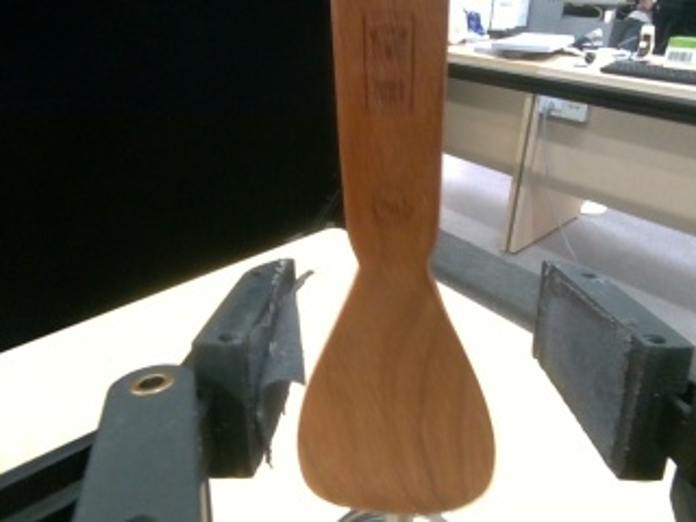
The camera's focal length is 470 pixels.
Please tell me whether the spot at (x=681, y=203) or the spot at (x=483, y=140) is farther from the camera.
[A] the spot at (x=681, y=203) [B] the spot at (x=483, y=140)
[B]
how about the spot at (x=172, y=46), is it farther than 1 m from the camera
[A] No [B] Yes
[A]
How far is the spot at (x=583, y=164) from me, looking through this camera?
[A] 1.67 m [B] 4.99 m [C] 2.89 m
[A]
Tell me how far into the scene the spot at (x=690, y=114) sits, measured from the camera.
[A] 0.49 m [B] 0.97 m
[B]
